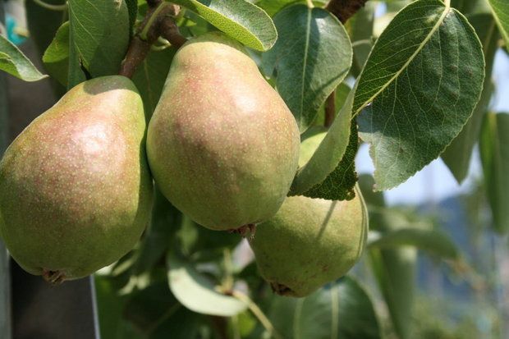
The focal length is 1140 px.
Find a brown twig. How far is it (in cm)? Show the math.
Location: (330, 109)
Opposite edges: (327, 127), (334, 89)
Size in pixels = √((334 − 327)² + (127 − 89)²) = 39 px
True size ≈ 2.0 cm
Distance = focal length × true size ÷ size in pixels = 1140 × 2.0 ÷ 39 = 58.5 cm
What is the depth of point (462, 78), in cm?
52.8
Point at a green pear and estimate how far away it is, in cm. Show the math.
Location: (221, 137)
Opposite edges: (203, 35), (239, 227)
Size in pixels = √((239 − 203)² + (227 − 35)²) = 195 px
True size ≈ 8.3 cm
Distance = focal length × true size ÷ size in pixels = 1140 × 8.3 ÷ 195 = 48.5 cm
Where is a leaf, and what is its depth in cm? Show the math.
Location: (474, 123)
Opposite edges: (458, 182), (491, 16)
Size in pixels = √((491 − 458)² + (182 − 16)²) = 169 px
True size ≈ 9.8 cm
Distance = focal length × true size ÷ size in pixels = 1140 × 9.8 ÷ 169 = 66.1 cm
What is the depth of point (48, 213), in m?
0.47
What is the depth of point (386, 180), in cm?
51.5
